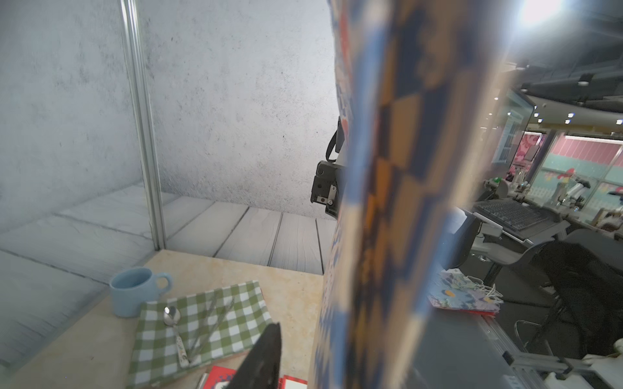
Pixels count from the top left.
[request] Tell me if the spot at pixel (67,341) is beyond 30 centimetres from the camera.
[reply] Yep
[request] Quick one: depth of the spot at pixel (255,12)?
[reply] I'd say 59.2 centimetres.
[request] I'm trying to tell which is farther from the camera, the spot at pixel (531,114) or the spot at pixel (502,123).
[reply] I'd go with the spot at pixel (531,114).
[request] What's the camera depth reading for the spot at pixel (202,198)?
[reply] Close to 79.3 centimetres.
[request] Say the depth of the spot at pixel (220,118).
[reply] Roughly 69.3 centimetres.
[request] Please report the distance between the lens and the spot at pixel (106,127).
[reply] About 58.3 centimetres from the camera.
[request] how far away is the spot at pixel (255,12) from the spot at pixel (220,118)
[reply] Looks like 29.2 centimetres.
